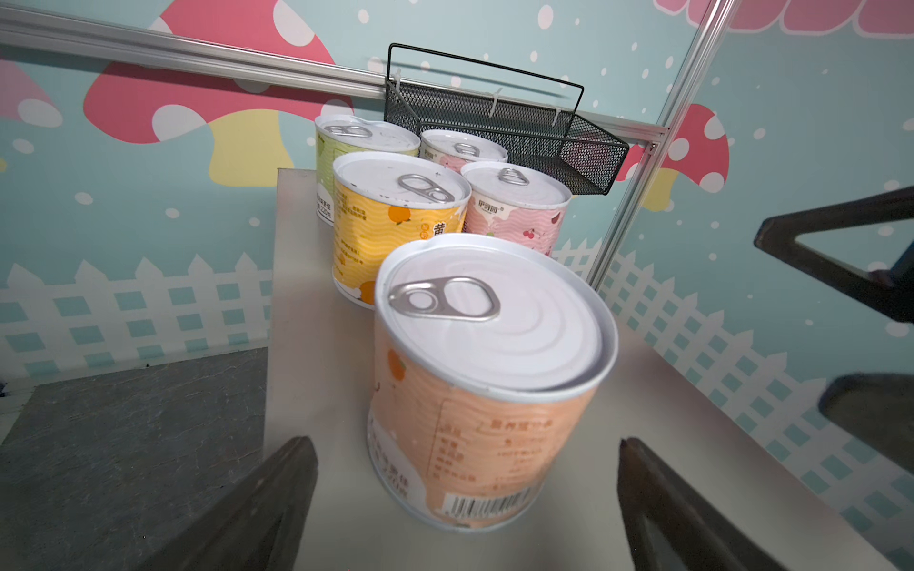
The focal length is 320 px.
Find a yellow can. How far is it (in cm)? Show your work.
Pixel: (401, 199)
Edges: (334, 230), (460, 230)
Span in pixels = 460 - 334 = 126 px
Real span ≈ 6.6 cm
Distance from the camera = focal length · real span / span in pixels = 320 · 6.6 / 126 = 16.8 cm
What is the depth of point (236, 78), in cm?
38.6
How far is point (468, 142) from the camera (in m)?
0.278
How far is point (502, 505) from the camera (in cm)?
9.7
